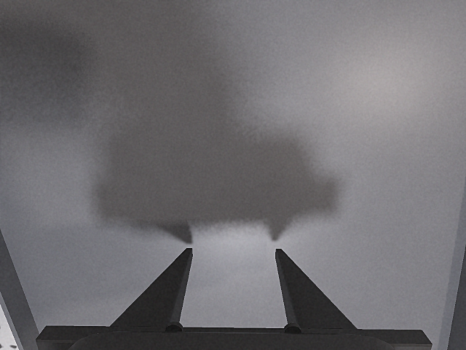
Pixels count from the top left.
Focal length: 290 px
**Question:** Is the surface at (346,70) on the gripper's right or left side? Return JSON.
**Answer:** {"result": "right"}

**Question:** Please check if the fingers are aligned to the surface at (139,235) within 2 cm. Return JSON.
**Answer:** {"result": false}

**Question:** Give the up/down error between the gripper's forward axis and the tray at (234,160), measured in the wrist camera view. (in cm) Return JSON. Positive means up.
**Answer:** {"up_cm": 4.5}

